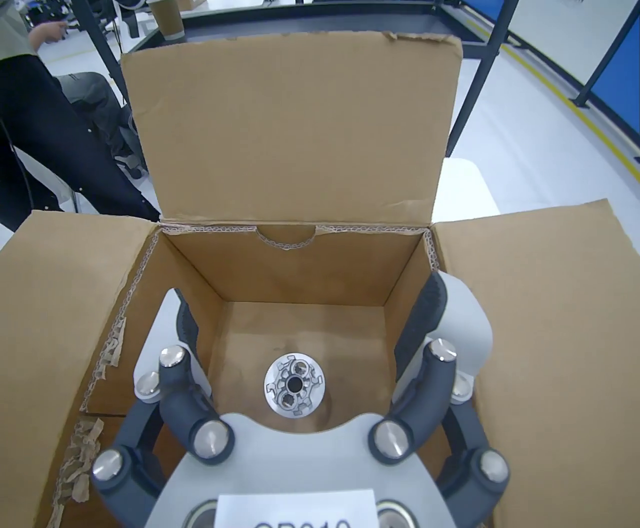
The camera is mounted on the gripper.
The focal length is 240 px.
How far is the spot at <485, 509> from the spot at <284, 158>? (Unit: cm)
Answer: Roughly 18.8 centimeters in a straight line.
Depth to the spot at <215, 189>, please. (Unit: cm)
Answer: I'd estimate 18.5 centimeters.
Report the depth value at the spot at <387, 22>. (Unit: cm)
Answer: Depth: 49.6 centimeters.
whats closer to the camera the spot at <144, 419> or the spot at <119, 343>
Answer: the spot at <144, 419>
